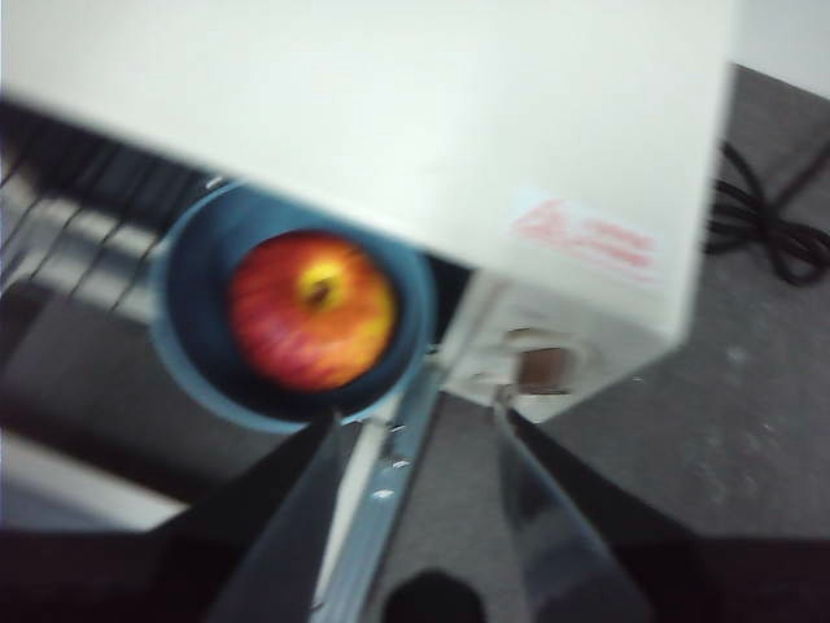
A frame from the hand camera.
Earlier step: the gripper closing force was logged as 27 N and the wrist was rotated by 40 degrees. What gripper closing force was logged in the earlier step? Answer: 27 N
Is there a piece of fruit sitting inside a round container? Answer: Yes, a piece of fruit is sitting inside a round container.
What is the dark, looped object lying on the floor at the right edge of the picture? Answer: It is a bundled black cable.
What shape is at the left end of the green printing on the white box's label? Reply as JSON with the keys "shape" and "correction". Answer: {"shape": "triangle", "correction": "The printing on the label is red or pink, not green."}
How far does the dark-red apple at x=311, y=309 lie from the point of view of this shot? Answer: Approximately 243mm.
